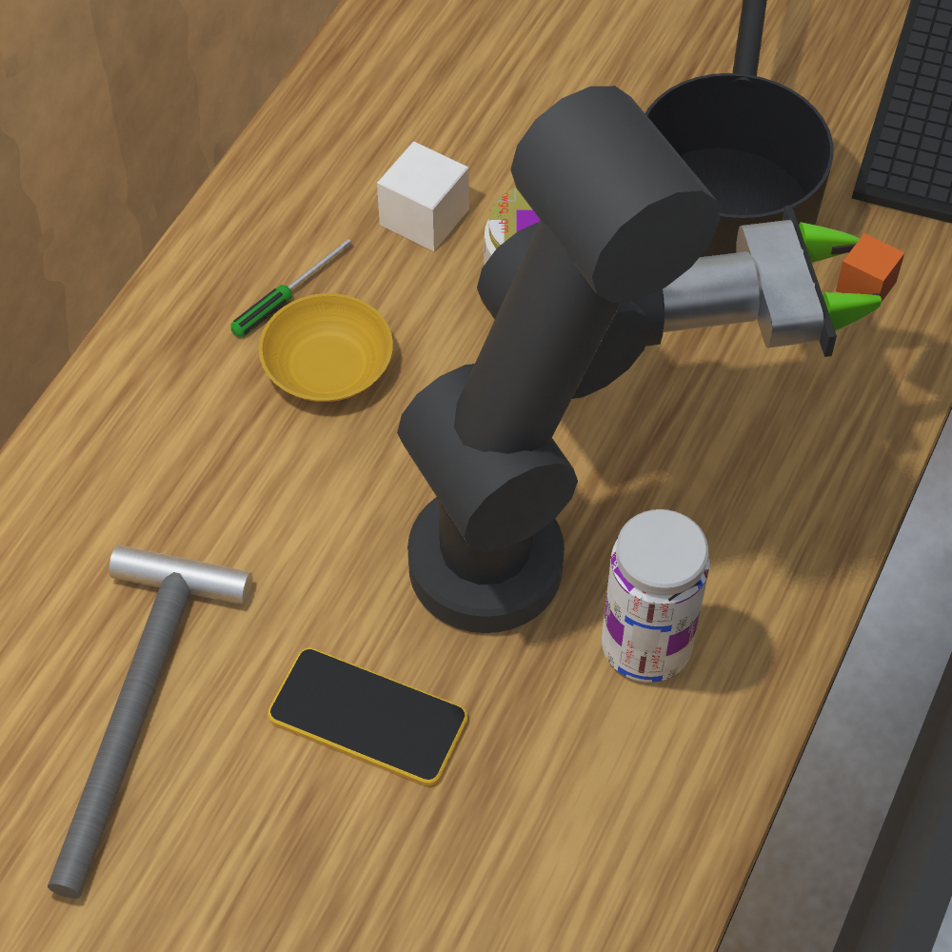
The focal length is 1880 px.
the jar at <654, 595> / the screwdriver at <277, 298> distance - 0.5m
depth at the block at <870, 267> - 1.4m
